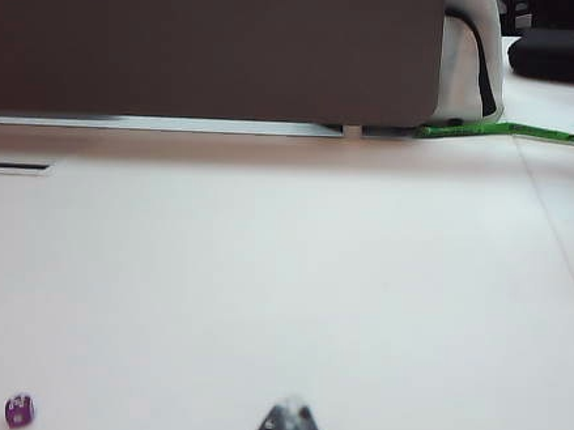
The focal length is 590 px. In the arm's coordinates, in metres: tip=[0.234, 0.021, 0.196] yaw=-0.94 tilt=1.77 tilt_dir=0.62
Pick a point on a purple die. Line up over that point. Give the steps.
Purple die: at (20, 405)
Where the gripper would land: below the picture
Offset right in the picture ≈ -0.168 m
Offset up in the picture ≈ 0.178 m
Picture right, in the arm's axes = (cos(yaw), sin(yaw)) = (cos(-0.94), sin(-0.94)) = (0.590, -0.808)
Picture up, in the arm's axes = (-sin(yaw), cos(yaw)) = (0.808, 0.590)
Move = offset right * picture right + offset up * picture up = -0.168 * (0.590, -0.808) + 0.178 * (0.808, 0.590) = (0.045, 0.241) m
Goal = tip + move = (0.234, 0.021) + (0.045, 0.241) = (0.279, 0.262) m
Length of the move = sqrt(0.045^2 + 0.241^2) = 0.245 m
Already lined up (within 0.02 m)? 0.245 >= 0.02, so no
